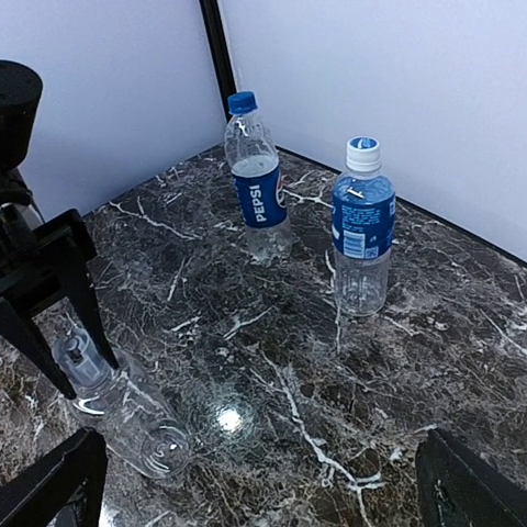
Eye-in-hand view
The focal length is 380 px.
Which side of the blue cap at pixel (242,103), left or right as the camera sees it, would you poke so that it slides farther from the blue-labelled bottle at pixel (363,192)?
right
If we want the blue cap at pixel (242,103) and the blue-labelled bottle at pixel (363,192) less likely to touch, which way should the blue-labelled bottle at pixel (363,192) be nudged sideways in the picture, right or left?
right
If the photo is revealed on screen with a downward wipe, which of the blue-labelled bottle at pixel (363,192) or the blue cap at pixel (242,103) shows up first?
the blue cap
